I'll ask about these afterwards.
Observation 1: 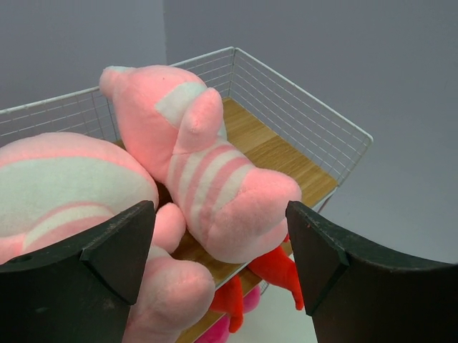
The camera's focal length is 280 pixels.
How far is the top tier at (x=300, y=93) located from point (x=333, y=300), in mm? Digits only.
255
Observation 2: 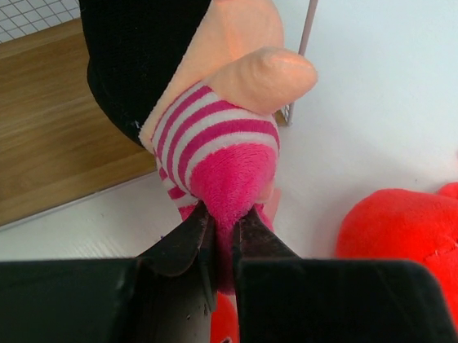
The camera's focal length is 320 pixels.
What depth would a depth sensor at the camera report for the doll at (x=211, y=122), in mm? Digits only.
117
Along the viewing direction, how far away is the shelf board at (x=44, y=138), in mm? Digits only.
299
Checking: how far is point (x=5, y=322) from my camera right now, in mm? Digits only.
32
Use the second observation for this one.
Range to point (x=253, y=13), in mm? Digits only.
134
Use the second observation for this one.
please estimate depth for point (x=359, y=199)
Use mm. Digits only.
273
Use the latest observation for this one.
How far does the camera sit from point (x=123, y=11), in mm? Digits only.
136
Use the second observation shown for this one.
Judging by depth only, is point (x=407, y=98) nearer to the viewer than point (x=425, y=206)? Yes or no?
No
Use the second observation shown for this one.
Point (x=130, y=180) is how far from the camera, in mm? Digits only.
294
